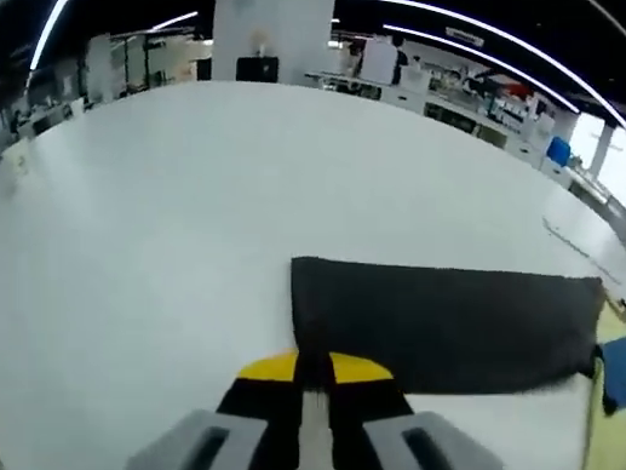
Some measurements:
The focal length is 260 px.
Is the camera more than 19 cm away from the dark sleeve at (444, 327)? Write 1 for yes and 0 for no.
0

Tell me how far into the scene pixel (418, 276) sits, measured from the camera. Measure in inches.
Roughly 7.0 in from the viewpoint.

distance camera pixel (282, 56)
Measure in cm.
198.1 cm or so.

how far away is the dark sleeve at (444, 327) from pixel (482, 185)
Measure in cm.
Close to 33.5 cm.

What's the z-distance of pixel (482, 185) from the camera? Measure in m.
I'd estimate 0.366 m.

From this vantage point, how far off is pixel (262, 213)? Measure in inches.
It's 8.7 in away.

